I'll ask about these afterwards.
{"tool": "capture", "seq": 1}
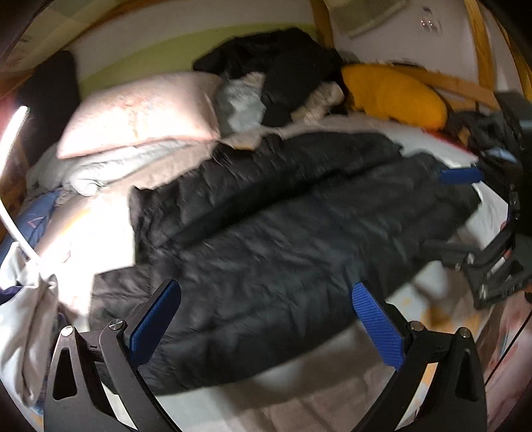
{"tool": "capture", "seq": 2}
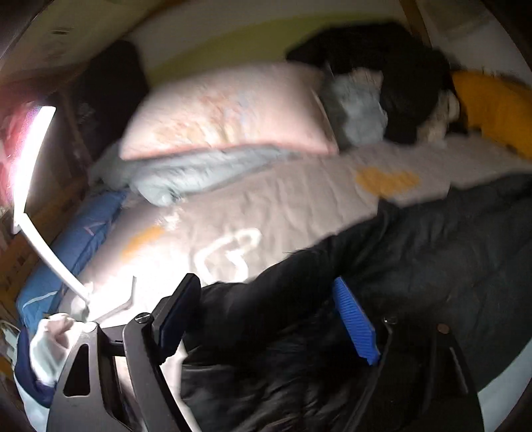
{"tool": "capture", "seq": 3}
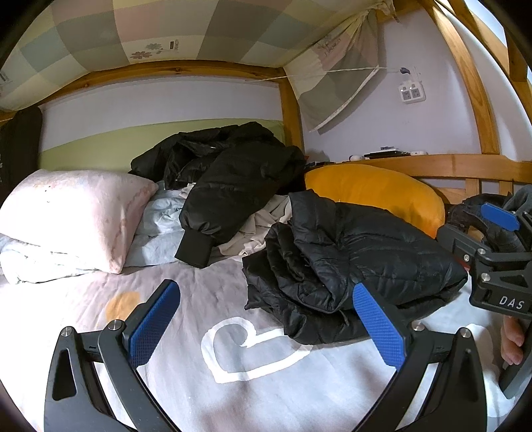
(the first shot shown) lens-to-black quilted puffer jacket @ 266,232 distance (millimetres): 200
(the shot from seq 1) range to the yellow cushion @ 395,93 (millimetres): 540
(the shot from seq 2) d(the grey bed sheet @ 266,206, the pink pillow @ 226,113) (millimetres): 285
